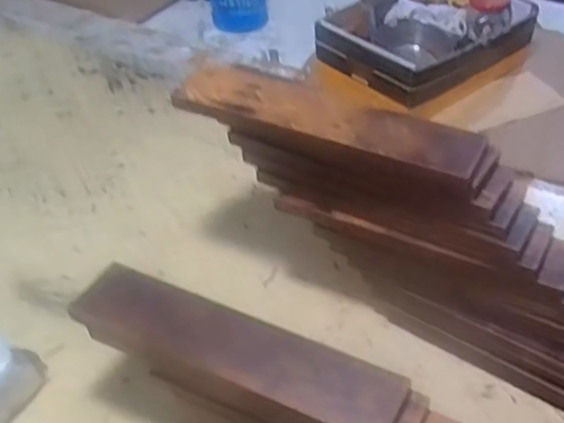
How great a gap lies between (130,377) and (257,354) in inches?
8.70

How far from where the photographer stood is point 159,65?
1.075 m

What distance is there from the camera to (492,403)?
0.596 metres

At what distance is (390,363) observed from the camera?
649 mm

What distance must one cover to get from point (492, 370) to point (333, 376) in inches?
8.93

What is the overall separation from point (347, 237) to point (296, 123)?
0.420 ft

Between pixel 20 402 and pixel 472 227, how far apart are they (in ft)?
1.474

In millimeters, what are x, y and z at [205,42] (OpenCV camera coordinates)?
(-134, -300, 1191)

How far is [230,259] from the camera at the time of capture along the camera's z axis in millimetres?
769

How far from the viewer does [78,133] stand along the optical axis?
966 millimetres

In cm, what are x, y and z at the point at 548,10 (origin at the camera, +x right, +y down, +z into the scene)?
(52.6, -39.5, 124.5)

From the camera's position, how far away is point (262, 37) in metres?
1.206

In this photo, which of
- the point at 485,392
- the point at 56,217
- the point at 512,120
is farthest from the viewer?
the point at 512,120

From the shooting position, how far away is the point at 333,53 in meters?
1.023

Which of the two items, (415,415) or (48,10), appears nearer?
(415,415)

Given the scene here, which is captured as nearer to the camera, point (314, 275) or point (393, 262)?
point (393, 262)

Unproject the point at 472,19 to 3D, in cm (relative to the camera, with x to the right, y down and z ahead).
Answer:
(31.9, -31.9, 106.8)

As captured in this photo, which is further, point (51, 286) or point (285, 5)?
point (285, 5)

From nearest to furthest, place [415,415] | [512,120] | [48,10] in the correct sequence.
[415,415] < [512,120] < [48,10]

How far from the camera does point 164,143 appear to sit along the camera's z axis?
3.047 feet

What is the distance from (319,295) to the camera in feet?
2.374

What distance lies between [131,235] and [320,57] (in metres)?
0.442

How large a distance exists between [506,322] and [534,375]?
0.209 feet
